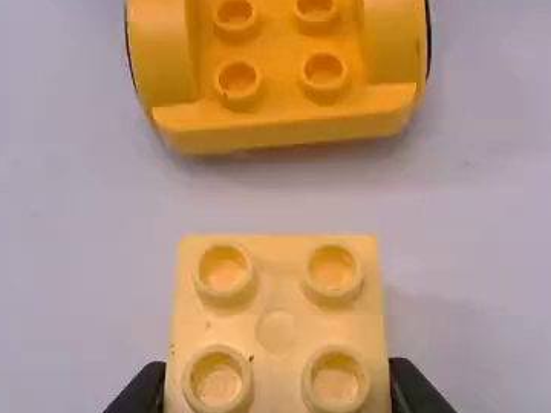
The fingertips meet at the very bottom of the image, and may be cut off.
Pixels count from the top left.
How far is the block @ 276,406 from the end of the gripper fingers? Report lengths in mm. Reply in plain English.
From the fingertips, the distance to the block @ 276,406 comes to 12 millimeters.
